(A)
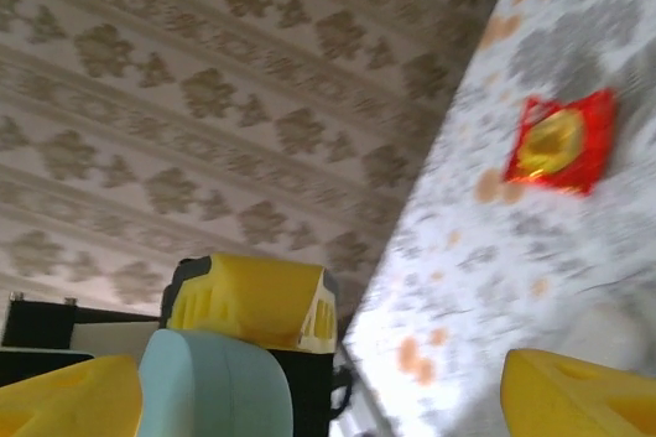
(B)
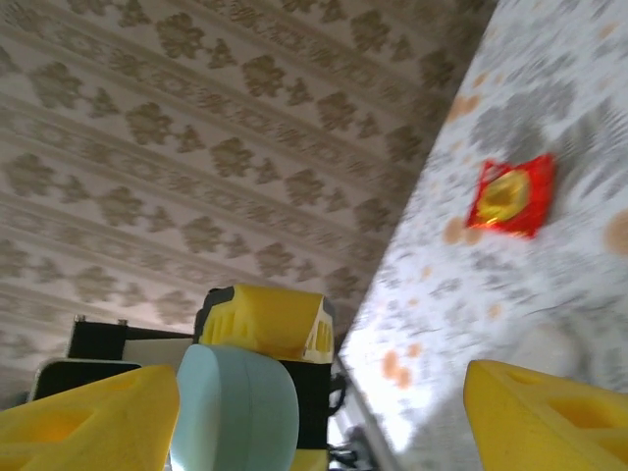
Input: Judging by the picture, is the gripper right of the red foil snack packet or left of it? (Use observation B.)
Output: left
